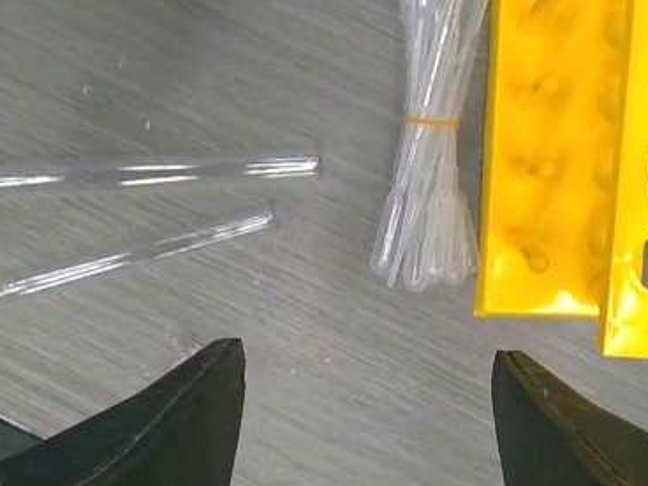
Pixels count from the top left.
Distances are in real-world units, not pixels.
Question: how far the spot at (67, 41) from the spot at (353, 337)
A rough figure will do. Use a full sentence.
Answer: Measured point to point, the spot at (67, 41) and the spot at (353, 337) are 198 millimeters apart.

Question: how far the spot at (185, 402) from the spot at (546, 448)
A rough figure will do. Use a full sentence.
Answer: Measured point to point, the spot at (185, 402) and the spot at (546, 448) are 55 millimeters apart.

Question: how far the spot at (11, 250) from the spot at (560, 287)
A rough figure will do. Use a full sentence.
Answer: Measured point to point, the spot at (11, 250) and the spot at (560, 287) are 270 millimeters apart.

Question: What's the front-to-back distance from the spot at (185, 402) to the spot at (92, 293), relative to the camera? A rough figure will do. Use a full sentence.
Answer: The camera's distance to the spot at (92, 293) is greater than its distance to the spot at (185, 402) by 247 millimeters.

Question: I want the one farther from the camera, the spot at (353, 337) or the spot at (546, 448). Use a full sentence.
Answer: When the spot at (353, 337) and the spot at (546, 448) are compared by camera distance, the farther is the spot at (353, 337).

